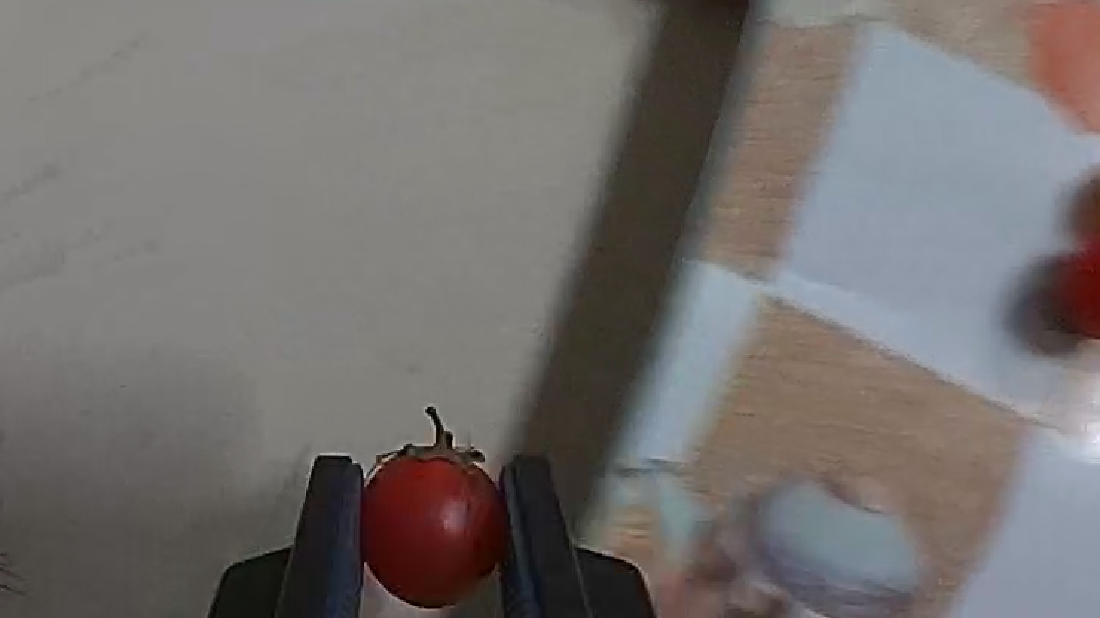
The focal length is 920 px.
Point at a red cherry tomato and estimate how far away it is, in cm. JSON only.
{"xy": [434, 513], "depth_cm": 10.8}
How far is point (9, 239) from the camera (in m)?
0.216
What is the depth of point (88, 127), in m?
0.215
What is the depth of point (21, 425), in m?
0.207
